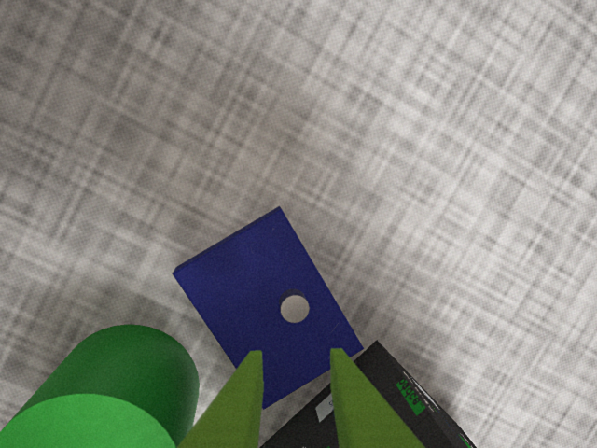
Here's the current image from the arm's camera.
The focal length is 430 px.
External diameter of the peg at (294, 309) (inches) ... 0.4 inches
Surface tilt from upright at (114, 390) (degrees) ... 0°
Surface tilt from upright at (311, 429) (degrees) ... 0°
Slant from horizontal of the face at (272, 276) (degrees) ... 0°
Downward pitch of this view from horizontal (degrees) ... 79°
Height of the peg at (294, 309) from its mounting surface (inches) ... 0.3 inches
